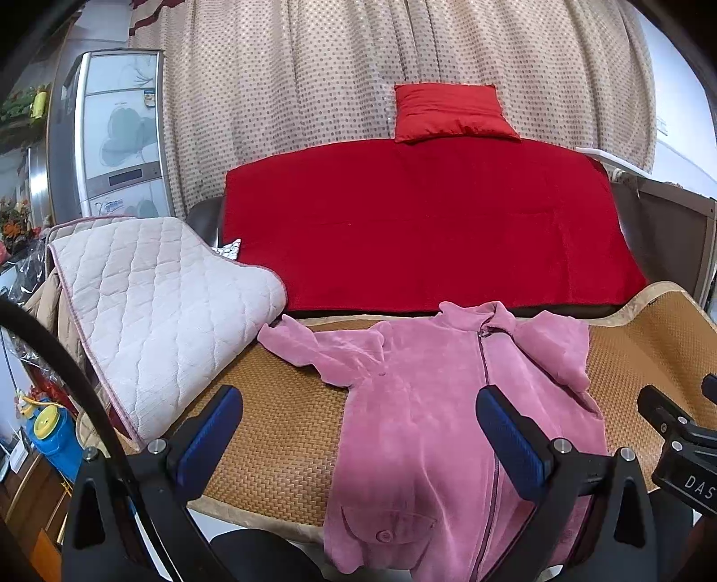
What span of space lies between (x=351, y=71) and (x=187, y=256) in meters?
0.937

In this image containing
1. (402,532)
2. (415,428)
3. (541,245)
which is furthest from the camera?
(541,245)

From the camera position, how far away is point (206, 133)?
3.123 ft

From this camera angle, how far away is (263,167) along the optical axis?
2.840ft

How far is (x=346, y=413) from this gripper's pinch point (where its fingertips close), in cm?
26.7

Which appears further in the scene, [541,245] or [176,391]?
[541,245]

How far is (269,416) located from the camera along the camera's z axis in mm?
410

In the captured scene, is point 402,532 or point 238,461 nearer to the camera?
point 402,532

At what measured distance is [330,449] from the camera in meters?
0.334

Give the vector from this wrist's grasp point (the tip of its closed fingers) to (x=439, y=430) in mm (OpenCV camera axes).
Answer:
(106, 129, 193)

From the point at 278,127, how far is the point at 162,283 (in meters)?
0.792

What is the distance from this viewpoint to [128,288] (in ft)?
1.673

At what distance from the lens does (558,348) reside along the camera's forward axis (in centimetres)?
34.9

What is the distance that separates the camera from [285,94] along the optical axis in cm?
86.7

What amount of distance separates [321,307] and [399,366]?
0.346 m

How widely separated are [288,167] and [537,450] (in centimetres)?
97.6

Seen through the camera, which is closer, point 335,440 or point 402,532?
point 402,532

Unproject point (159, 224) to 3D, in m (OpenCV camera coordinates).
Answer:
(-0.673, -0.272, 0.724)

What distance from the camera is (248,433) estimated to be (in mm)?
387

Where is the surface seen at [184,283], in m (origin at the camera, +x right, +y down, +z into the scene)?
(-0.475, -0.059, 0.643)

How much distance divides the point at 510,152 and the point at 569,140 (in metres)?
0.451

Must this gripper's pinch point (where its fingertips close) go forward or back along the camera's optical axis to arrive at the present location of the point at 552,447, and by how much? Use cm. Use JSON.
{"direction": "back", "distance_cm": 6.7}

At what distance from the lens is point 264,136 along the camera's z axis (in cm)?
97.0

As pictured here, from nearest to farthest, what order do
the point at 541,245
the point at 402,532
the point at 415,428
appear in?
1. the point at 402,532
2. the point at 415,428
3. the point at 541,245

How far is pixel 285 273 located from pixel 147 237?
1.551 ft

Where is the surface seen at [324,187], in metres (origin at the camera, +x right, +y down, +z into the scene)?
(-0.107, -0.364, 0.797)

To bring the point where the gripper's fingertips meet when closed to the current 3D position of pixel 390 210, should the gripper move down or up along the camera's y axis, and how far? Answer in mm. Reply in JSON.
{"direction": "up", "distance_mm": 303}
